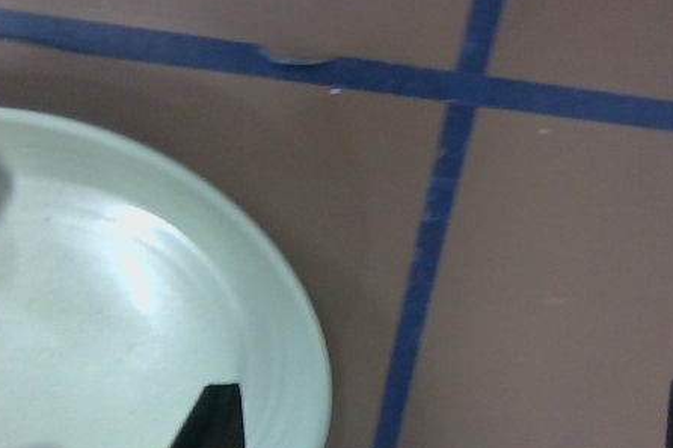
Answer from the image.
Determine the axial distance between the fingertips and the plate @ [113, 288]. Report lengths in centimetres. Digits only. 7.4
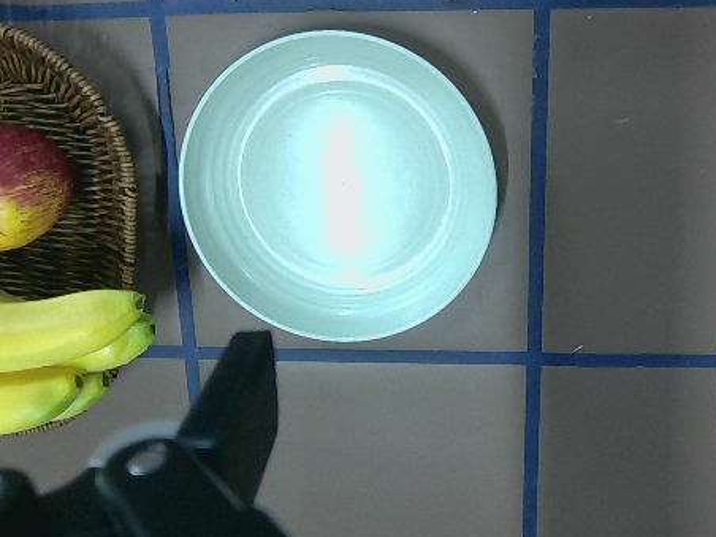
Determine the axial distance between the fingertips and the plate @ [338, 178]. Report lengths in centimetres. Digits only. 31.0
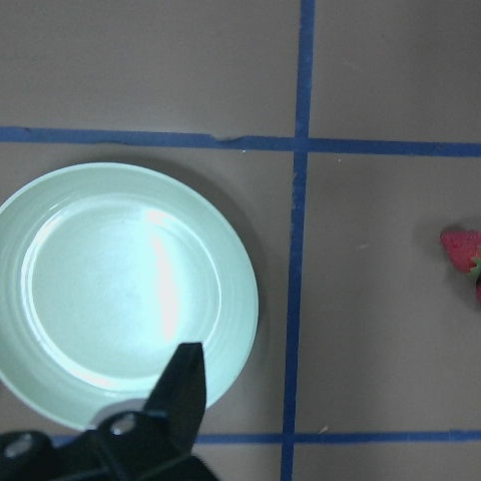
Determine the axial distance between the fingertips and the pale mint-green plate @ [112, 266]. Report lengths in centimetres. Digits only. 17.5
